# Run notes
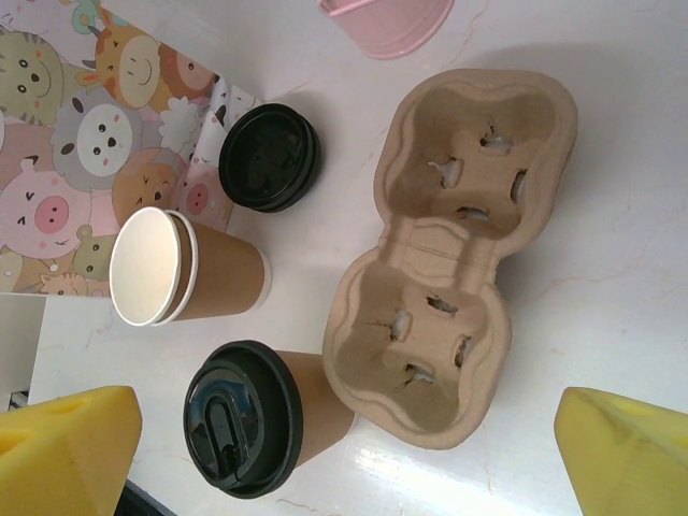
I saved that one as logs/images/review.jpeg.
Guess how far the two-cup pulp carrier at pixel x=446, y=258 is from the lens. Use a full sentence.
The two-cup pulp carrier at pixel x=446, y=258 is at a depth of 9.1in.

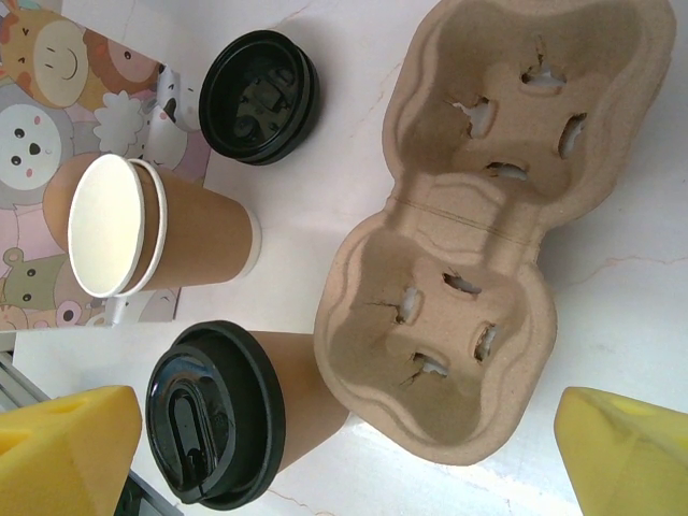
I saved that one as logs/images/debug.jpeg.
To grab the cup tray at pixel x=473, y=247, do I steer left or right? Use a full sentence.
The lateral correction needed for the cup tray at pixel x=473, y=247 is to the right.

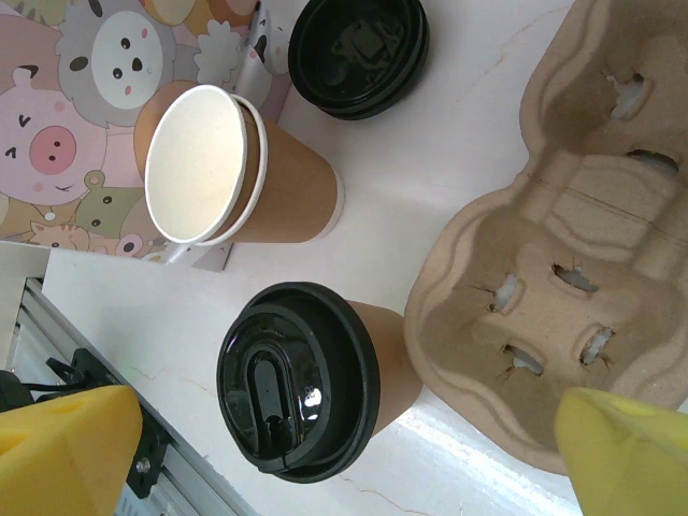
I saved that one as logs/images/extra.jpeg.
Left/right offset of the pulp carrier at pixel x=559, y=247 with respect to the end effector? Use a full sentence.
Taken left-right from the claw, the pulp carrier at pixel x=559, y=247 is located 3.7in right.

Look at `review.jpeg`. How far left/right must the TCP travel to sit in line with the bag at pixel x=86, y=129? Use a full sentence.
The side-to-side move that centers the gripper on the bag at pixel x=86, y=129 is 7.1in left.

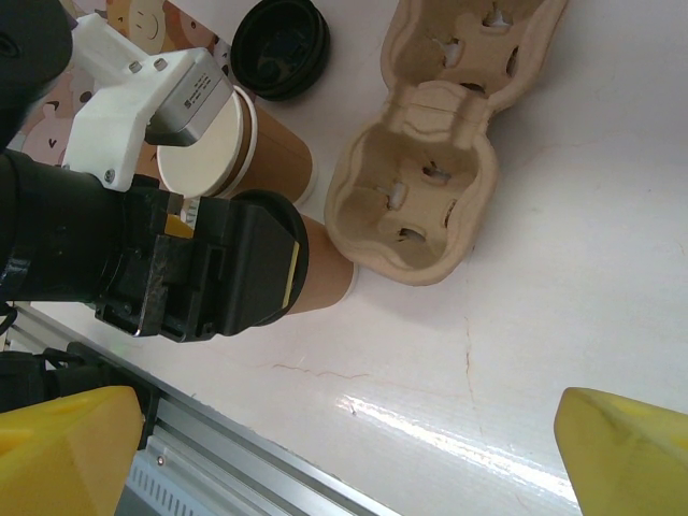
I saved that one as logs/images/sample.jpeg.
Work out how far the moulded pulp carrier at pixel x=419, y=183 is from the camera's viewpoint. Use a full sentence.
The distance from the camera to the moulded pulp carrier at pixel x=419, y=183 is 11.9in.

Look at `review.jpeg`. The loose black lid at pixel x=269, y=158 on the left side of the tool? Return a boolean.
True

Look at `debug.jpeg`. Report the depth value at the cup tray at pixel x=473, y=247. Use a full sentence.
Measured from the camera, the cup tray at pixel x=473, y=247 is 7.0in away.

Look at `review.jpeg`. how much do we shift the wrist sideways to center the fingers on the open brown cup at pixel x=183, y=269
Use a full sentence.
In the left-right direction, the open brown cup at pixel x=183, y=269 is displaced from the claw by 4.4in left.

